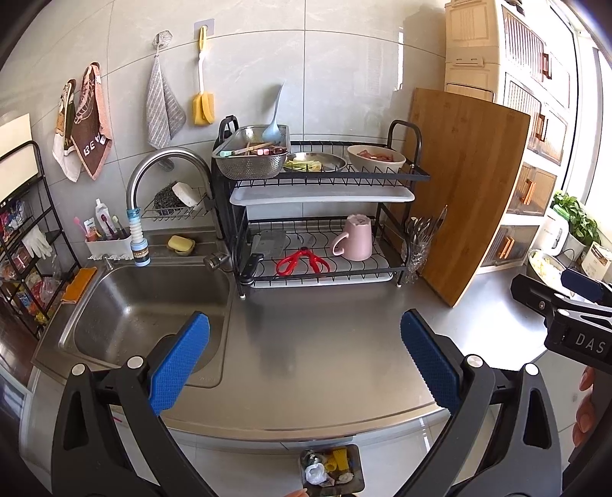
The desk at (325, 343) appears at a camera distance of 46 cm.
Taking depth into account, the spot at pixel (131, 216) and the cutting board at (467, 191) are 73 cm apart.
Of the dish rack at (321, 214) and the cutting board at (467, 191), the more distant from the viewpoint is the dish rack.
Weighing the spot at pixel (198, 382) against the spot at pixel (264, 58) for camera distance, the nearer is the spot at pixel (198, 382).
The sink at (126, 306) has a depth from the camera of 69 cm.
